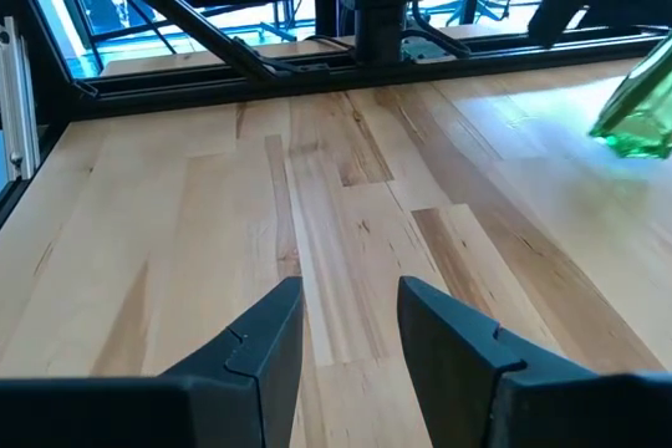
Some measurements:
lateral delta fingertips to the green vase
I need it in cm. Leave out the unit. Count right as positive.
24.3
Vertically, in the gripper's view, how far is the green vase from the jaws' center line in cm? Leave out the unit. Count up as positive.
3.0
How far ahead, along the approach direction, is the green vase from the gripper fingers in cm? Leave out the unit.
22.4
